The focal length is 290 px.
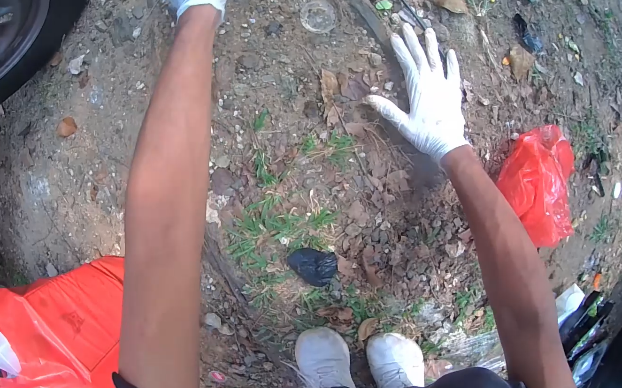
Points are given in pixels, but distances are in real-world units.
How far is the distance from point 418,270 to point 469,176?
8.69 inches

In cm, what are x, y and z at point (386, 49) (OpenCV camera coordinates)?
(11.8, -21.3, 38.0)

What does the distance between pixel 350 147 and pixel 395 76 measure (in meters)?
0.133

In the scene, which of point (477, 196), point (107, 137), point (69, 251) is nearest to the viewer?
point (477, 196)

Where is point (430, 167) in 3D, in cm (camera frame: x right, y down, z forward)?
(19.8, -4.4, 44.4)

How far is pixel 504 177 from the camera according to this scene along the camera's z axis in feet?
1.325

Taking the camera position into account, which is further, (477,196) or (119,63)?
(119,63)

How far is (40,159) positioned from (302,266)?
0.679 meters

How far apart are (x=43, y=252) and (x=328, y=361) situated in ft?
2.902

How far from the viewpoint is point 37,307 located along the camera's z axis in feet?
0.913

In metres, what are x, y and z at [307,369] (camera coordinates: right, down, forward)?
(0.004, 0.365, 0.525)

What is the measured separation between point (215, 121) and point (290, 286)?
0.319 metres

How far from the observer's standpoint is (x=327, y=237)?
1.578 ft

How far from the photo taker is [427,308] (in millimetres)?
501

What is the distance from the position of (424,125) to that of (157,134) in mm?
335

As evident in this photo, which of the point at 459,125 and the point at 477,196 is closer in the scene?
the point at 477,196

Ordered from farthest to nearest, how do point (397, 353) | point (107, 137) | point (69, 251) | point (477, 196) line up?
point (69, 251), point (397, 353), point (107, 137), point (477, 196)

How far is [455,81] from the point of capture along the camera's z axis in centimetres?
37.7

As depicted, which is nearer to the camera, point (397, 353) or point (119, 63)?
point (119, 63)

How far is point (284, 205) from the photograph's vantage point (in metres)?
0.460

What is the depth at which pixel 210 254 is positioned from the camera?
48.8 cm

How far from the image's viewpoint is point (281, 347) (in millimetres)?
556

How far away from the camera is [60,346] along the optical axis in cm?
27.8
